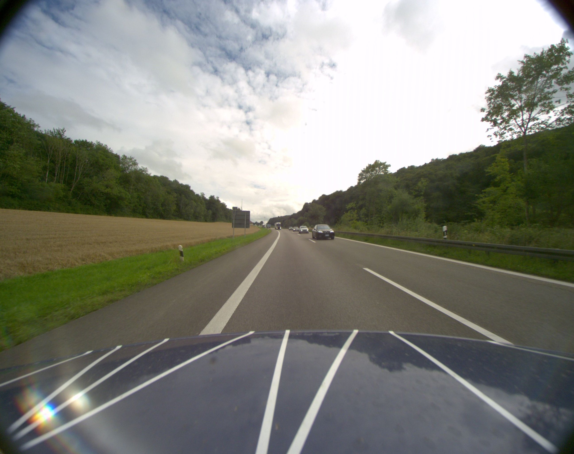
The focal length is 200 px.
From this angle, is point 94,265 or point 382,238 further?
point 382,238

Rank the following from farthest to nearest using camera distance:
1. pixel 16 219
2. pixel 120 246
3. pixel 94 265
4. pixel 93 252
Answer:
pixel 16 219
pixel 120 246
pixel 93 252
pixel 94 265

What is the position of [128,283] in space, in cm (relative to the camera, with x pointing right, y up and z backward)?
(-456, -156, -577)

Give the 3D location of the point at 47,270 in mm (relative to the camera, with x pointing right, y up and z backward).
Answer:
(-9551, -1638, -7989)

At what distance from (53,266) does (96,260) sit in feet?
5.85

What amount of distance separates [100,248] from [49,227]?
46.1 feet

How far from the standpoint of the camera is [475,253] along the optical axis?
330 inches

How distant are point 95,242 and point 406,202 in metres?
42.9

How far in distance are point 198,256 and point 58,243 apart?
34.1 feet

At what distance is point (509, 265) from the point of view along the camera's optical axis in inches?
259

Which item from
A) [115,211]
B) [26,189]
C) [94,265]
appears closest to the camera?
[94,265]

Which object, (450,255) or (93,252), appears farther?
(93,252)

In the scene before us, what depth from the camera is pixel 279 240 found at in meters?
23.6

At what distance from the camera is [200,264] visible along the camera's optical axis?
366 inches

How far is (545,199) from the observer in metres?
16.5

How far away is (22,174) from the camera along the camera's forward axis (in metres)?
44.8

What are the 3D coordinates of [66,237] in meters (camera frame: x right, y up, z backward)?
(-16.94, -0.61, -15.38)

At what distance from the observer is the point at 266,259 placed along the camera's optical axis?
1058cm

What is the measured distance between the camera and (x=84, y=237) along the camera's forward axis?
16.2 meters

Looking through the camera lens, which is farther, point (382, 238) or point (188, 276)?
point (382, 238)

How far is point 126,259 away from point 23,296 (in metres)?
6.42

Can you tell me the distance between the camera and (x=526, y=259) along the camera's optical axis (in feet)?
20.6

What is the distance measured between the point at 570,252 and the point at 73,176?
9851 centimetres
